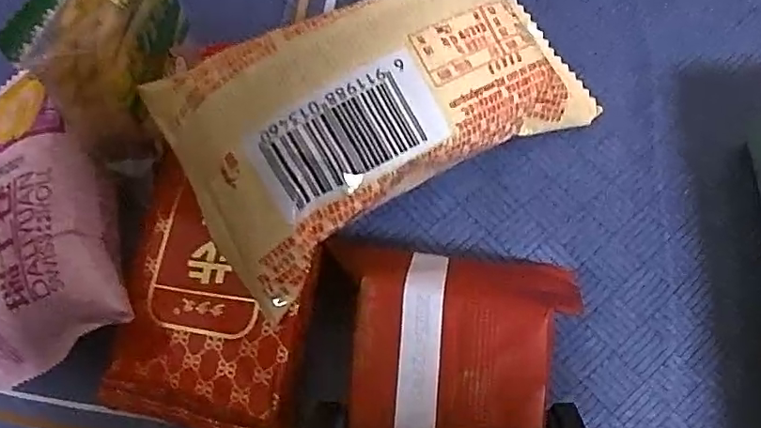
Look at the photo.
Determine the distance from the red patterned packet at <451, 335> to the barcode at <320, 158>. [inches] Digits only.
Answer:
1.7
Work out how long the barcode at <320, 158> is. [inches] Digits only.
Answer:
1.2
